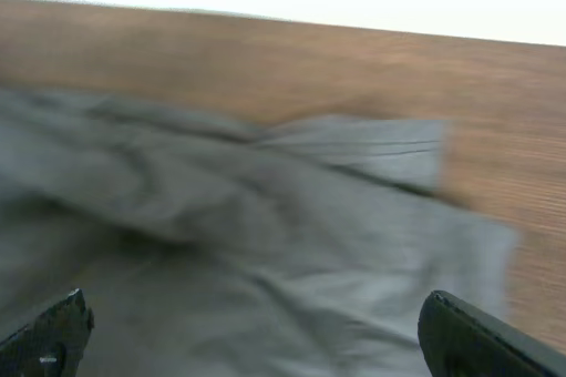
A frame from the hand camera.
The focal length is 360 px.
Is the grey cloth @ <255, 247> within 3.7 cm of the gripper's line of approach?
no
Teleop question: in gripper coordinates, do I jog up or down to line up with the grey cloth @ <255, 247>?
down
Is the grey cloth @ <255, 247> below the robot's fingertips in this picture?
no
